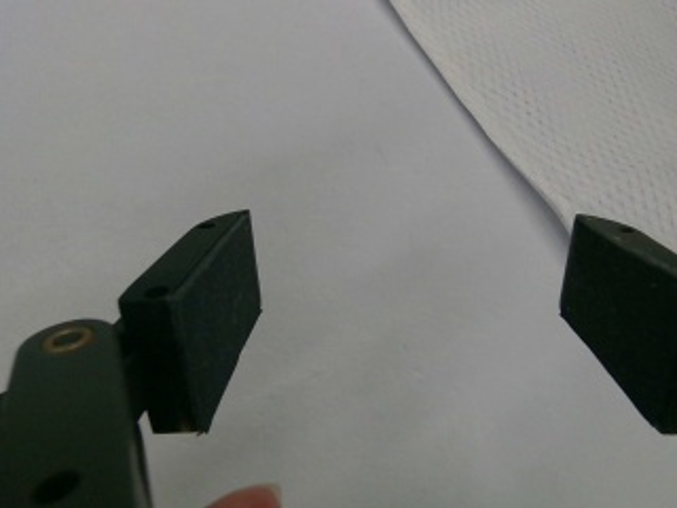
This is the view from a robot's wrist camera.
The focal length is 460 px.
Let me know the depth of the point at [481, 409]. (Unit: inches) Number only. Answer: 6.1
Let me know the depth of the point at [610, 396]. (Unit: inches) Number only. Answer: 6.4
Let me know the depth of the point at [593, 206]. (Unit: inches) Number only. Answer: 8.0
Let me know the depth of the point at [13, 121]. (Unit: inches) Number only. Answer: 7.7
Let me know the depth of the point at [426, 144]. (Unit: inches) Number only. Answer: 8.4
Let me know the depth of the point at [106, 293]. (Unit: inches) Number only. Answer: 6.5
